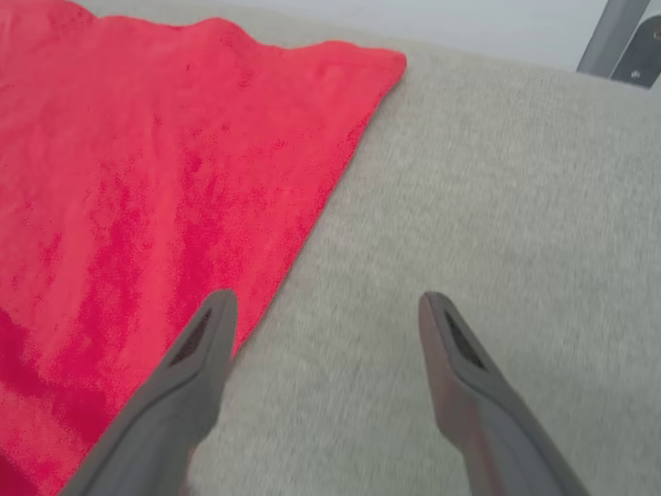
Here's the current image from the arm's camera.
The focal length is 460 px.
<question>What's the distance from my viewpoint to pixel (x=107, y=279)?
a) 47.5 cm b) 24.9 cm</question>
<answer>b</answer>
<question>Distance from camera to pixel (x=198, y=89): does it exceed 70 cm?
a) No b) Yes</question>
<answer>a</answer>
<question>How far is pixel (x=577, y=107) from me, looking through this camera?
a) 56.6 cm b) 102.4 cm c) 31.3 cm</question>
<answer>c</answer>
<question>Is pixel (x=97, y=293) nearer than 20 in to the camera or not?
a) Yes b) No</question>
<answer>a</answer>
